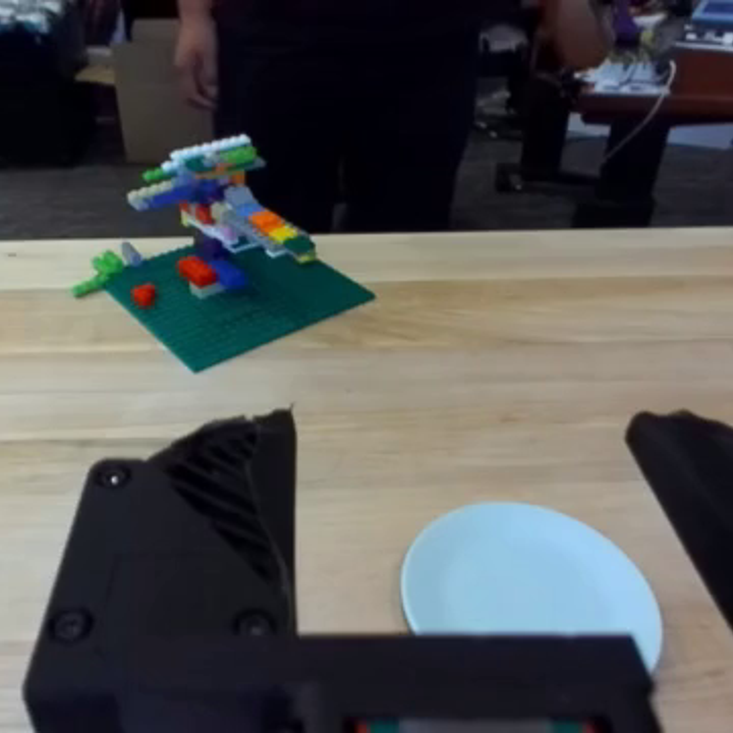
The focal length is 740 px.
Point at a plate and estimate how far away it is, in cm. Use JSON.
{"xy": [512, 571], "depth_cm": 35.5}
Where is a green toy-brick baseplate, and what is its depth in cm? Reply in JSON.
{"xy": [212, 328], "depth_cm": 53.8}
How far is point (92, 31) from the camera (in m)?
3.48
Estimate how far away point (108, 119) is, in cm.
360.0
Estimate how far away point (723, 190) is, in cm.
282.0
